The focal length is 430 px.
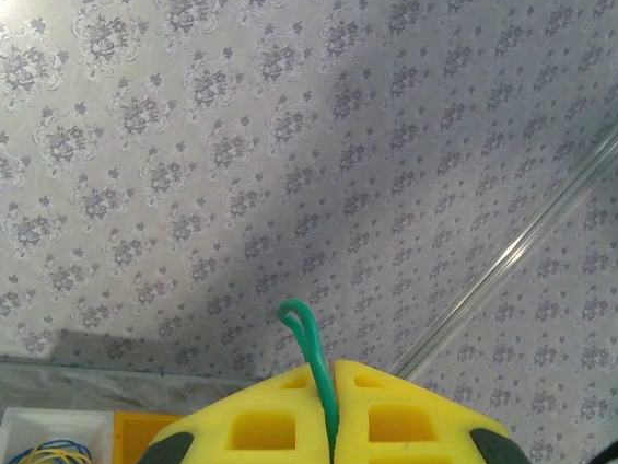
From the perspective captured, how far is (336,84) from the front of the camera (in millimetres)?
563

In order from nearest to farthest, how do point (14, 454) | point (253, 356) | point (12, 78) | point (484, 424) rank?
1. point (484, 424)
2. point (12, 78)
3. point (14, 454)
4. point (253, 356)

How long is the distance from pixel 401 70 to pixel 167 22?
1.010 feet

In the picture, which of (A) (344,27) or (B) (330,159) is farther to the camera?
(B) (330,159)

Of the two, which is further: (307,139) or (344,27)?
(307,139)

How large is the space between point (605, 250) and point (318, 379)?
905 millimetres

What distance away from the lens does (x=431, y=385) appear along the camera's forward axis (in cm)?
101.8

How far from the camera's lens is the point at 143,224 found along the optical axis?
1.936ft

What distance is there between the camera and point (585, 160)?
2.723ft

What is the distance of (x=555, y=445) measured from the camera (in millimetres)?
777

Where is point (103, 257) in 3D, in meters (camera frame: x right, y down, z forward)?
(-0.284, 0.035, 0.600)

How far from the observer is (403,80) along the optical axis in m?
0.59

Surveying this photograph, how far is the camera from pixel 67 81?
45.5 cm

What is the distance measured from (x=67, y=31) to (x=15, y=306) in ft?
1.26

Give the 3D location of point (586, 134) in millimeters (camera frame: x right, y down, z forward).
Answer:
(532, -187, 796)

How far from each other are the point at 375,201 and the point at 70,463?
55.4cm

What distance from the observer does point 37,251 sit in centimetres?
56.1

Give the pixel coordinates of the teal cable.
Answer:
(306, 340)
